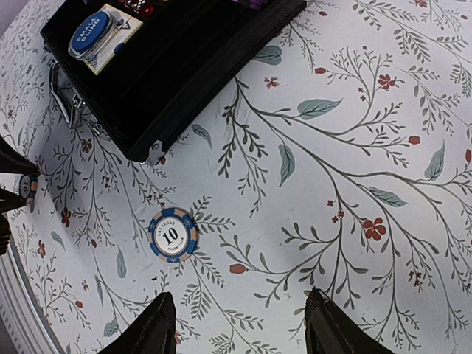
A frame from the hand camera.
How far is the blue disc at (90, 31) from me, looking through this camera in centimeters?
Answer: 19 cm from the camera.
how far left right up down to get on the silver handle at (63, 96)
[centimeters]
Answer: Shift it 20 cm to the left and 7 cm up.
in gripper frame, up/down to the blue disc at (90, 31) in centimeters?
Answer: Go 13 cm up.
